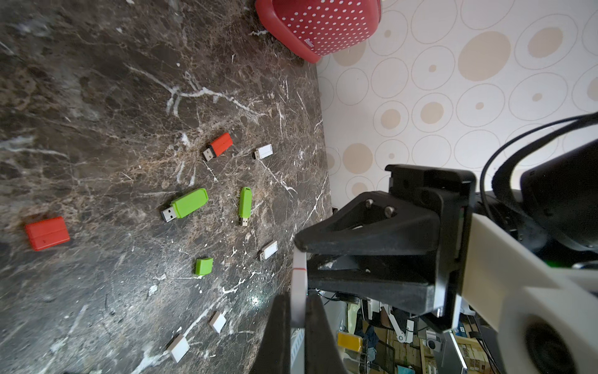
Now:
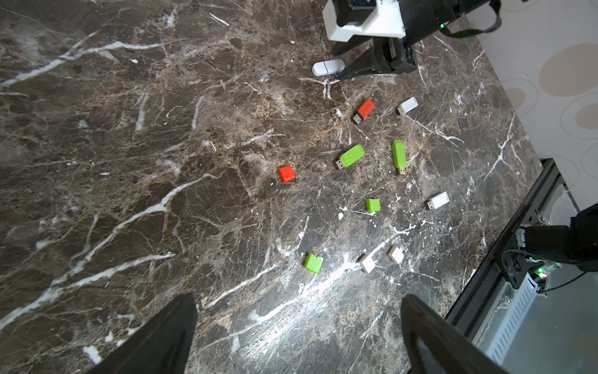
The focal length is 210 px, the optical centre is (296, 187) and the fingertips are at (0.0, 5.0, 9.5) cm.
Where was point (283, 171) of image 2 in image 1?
[37, 230]
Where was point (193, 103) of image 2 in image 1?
out of view
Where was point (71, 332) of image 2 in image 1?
out of view
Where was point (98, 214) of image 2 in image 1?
out of view
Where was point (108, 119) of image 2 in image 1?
out of view
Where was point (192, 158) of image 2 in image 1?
out of view
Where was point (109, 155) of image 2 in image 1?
out of view
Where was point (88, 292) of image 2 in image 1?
out of view
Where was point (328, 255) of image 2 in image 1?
[114, 360]
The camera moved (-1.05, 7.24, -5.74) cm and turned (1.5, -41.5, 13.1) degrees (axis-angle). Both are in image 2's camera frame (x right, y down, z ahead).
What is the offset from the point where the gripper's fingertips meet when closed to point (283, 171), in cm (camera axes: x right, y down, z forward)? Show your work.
In image 1: (37, 230)
Lens distortion: small
Without the rotation = (37, 230) rotated by (-1.5, 41.5, -13.1) degrees = (269, 243)
Shift in y = 243 - 171 = 72 px
Pixels from centre = 243 - 187 = 56 px
Depth = (focal length · move down - pixels from centre · move ahead) / shift = (210 · 7.24 - 56 · (-5.74)) / 72 = (1520.4 - (-321.44)) / 72 = 1841.84 / 72 = 25.6 cm
Right of the camera ≈ -1.6 cm
Down from the camera ≈ -1.8 cm
From the fingertips = (right, down, depth) - fingertips = (-1.6, -1.8, 25.6) - (0.0, 5.0, 9.5) = (-1.6, -6.8, 16.1) cm
Is that point where the fingertips would close? no
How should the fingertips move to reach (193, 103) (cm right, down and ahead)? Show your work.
In image 1: out of view, so can't triangulate
Depth by eye ≈ 24.6 cm
Right of the camera ≈ -12.1 cm
Down from the camera ≈ -9.2 cm
From the fingertips = (right, down, depth) - fingertips = (-12.1, -9.2, 24.6) - (0.0, 5.0, 9.5) = (-12.1, -14.2, 15.1) cm
Is that point where the fingertips would close? no
